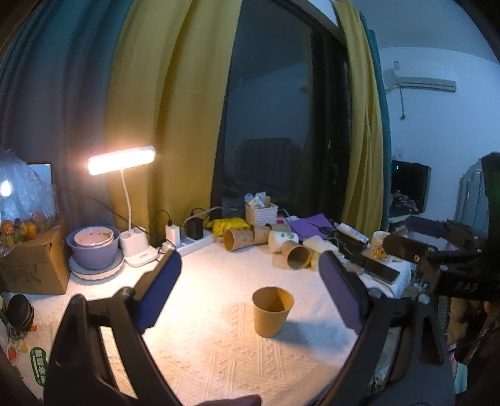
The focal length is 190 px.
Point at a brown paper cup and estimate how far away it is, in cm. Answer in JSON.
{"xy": [273, 303], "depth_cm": 31.2}
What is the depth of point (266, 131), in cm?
86.1
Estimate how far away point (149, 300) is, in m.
0.072
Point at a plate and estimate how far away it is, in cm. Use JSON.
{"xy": [112, 268], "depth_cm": 36.7}
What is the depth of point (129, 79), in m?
0.344
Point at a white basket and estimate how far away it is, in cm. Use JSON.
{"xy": [268, 215], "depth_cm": 69.0}
